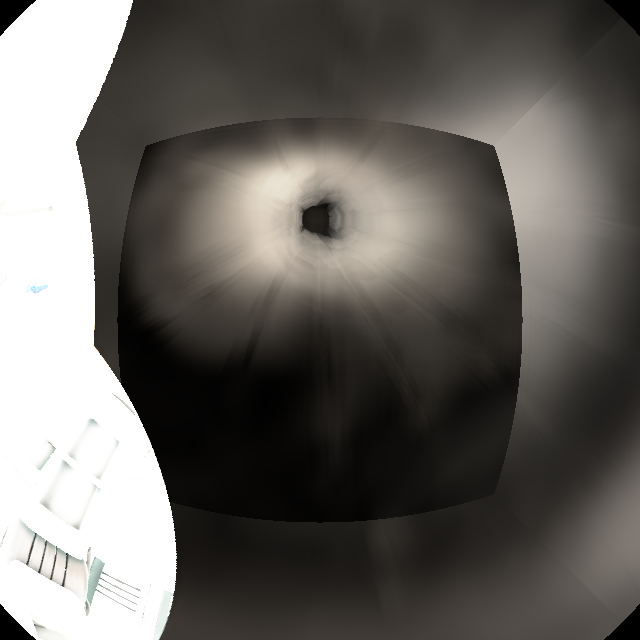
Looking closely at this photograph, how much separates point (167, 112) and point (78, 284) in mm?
846

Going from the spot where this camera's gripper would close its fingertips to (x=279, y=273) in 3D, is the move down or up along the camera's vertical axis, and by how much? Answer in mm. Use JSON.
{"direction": "up", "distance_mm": 27}

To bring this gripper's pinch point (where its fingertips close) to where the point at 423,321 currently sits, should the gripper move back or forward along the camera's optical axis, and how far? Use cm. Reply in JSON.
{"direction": "back", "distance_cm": 9.7}

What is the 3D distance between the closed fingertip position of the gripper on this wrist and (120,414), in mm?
296

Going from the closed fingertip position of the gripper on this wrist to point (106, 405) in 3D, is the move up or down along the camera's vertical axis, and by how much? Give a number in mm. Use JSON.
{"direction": "down", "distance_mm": 98}

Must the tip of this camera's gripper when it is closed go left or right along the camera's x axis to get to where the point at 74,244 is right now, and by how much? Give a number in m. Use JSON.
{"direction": "left", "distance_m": 0.677}

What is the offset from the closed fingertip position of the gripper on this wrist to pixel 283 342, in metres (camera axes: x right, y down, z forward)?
(-0.001, -0.009, -0.108)

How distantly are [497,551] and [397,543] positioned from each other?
0.01 m

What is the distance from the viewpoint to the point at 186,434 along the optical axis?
17 mm

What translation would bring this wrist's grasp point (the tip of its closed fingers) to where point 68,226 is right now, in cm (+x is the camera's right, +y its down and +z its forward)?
(-69.9, -27.4, 28.8)

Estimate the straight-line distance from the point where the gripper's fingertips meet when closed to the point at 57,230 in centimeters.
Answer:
85.9

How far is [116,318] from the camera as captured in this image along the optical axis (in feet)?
0.05

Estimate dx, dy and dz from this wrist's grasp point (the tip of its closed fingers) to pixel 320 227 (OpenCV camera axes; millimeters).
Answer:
(6, -179, 291)

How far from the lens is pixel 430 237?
0.07 metres

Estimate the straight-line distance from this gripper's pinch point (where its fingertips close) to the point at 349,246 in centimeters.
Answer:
7.5

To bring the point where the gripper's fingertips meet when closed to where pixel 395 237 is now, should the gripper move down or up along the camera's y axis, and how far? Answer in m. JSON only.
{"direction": "up", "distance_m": 0.047}

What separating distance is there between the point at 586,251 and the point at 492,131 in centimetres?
2.3

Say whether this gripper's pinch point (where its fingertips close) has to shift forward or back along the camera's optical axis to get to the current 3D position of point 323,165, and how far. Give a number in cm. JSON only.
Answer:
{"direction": "back", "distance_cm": 5.3}

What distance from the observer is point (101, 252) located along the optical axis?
0.01 meters

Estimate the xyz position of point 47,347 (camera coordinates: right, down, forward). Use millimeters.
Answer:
(-2623, 265, 1470)
